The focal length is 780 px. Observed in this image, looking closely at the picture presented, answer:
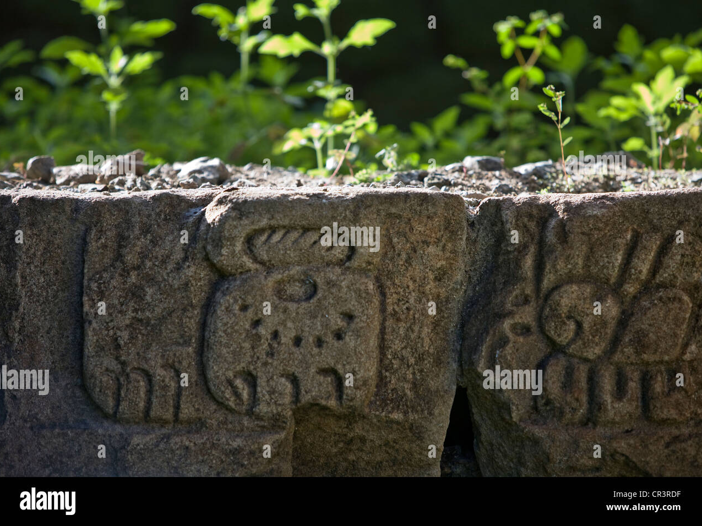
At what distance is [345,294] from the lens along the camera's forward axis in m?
2.04

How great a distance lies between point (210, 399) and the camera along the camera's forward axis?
2.08m

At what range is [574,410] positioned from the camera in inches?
81.8

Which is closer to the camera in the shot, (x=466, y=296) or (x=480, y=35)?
(x=466, y=296)

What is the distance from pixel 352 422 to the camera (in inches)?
83.9

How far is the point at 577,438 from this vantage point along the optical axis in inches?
81.5

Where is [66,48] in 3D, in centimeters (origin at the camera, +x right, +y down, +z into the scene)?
(-152, -114, 414)

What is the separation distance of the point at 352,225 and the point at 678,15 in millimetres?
5065

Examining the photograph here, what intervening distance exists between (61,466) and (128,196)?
746mm

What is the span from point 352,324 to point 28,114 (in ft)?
18.3

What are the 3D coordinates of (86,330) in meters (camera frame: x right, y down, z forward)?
(-0.70, 0.18, 2.06)

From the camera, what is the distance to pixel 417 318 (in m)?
2.09

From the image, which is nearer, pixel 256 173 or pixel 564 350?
pixel 564 350

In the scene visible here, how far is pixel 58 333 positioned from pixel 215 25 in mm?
4955

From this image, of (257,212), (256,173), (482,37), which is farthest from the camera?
(482,37)

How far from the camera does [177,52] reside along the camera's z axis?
6.74 m

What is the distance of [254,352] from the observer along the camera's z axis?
2047 mm

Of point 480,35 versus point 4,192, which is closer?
point 4,192

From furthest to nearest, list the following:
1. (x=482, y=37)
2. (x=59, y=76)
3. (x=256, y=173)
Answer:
(x=482, y=37) > (x=59, y=76) > (x=256, y=173)

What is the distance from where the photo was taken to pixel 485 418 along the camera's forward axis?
7.17 ft

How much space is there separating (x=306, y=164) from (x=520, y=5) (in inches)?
121

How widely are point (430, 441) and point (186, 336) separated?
2.36ft

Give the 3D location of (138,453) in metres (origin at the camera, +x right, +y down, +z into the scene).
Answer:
(-0.57, 0.51, 2.06)
